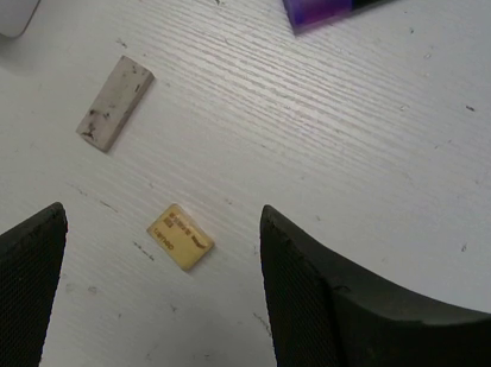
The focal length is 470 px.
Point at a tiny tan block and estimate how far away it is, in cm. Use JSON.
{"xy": [176, 233], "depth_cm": 26.1}
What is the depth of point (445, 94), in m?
0.25
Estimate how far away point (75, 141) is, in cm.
28.8
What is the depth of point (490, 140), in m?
0.24
